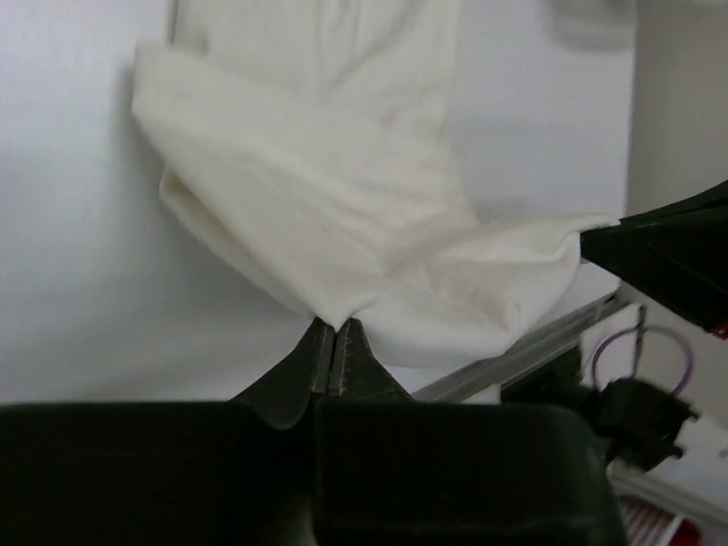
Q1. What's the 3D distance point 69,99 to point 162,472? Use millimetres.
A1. 247

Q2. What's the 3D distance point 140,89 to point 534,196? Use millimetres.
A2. 406

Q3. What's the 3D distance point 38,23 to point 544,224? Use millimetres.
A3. 281

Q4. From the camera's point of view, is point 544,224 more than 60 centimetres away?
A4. nope

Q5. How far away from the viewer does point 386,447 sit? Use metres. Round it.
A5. 0.03

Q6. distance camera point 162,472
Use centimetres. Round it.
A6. 3

